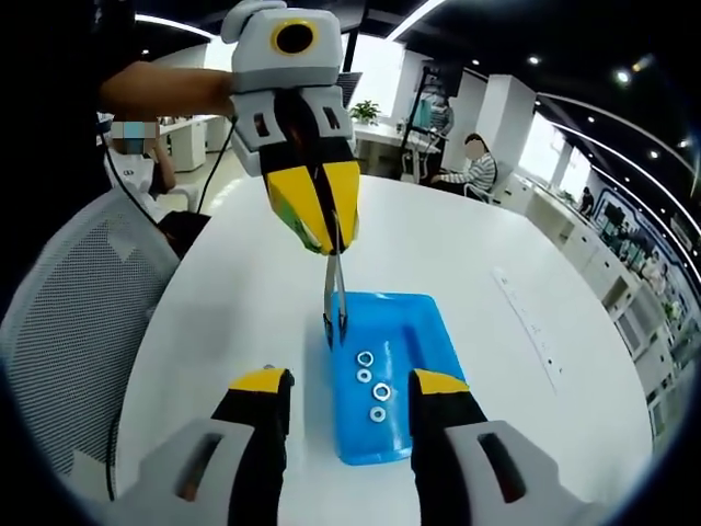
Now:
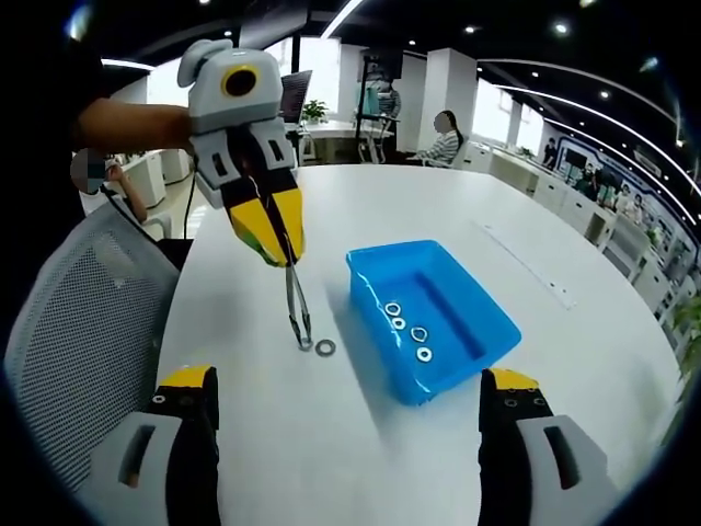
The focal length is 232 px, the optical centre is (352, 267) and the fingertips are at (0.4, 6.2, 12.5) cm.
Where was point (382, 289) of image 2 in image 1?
[362, 335]
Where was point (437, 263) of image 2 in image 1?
[426, 321]
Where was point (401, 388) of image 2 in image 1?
[340, 444]
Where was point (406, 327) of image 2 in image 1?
[371, 381]
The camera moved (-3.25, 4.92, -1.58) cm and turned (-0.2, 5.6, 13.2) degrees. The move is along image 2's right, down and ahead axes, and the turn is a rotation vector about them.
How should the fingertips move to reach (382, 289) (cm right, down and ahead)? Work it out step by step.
Match in image 1: (362, 335)
Lens distortion: small
With the camera's turn undone = (362, 335) rotated by (0.2, -5.6, -13.2) degrees = (355, 332)
Shift in y = 332 − 289 = 43 px
Pixels from centre = 332 − 267 = 65 px
Depth = (focal length × move down − pixels from centre × move ahead) ÷ shift = (232 × 4.92 − 65 × (-1.58)) ÷ 43 = (1141.44 − (-102.7)) ÷ 43 = 1244.14 ÷ 43 = 28.9 cm
Right of the camera = (x − centre x) × depth ÷ focal length = (382 − 352) × 28.9 ÷ 232 = 3.7 cm
Down from the camera = (y − centre y) × depth ÷ focal length = (289 − 267) × 28.9 ÷ 232 = 2.7 cm
Offset = (right, down, depth) − fingertips = (3.7, 2.7, 28.9) − (0.4, 6.2, 12.5) = (3.3, -3.5, 16.4) cm
Between the fingers? no
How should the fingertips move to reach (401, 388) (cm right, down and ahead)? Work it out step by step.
Match in image 1: (340, 444)
Lens distortion: too large to triangulate
Depth by eye ≈ 17.2 cm
Right of the camera ≈ 4.1 cm
Down from the camera ≈ 10.1 cm
Offset = (right, down, depth) − fingertips = (4.1, 10.1, 17.2) − (0.4, 6.2, 12.5) = (3.7, 3.9, 4.7) cm
Between the fingers? no
